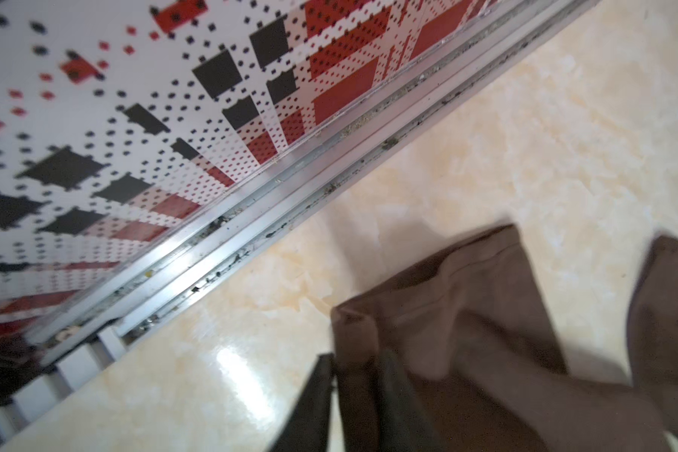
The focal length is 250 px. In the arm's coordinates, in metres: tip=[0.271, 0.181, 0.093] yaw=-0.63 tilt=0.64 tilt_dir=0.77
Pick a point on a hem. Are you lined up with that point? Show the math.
Hem: pixel (481, 253)
Going straight down, the gripper lands at: (338, 320)
Error right in the picture ~ 0.101 m
Error up in the picture ~ 0.044 m
Picture right, in the arm's axes = (cos(yaw), sin(yaw)) = (cos(-0.63), sin(-0.63)) = (0.808, -0.589)
Picture up, in the arm's axes = (-sin(yaw), cos(yaw)) = (0.589, 0.808)
Move = error right * picture right + error up * picture up = 0.101 * (0.808, -0.589) + 0.044 * (0.589, 0.808) = (0.108, -0.024) m
Goal = tip + move = (0.271, 0.181) + (0.108, -0.024) = (0.379, 0.157) m
Distance to move = sqrt(0.108**2 + (-0.024)**2) = 0.111 m
Lined up (within 0.02 m)? 0.111 >= 0.02, so no
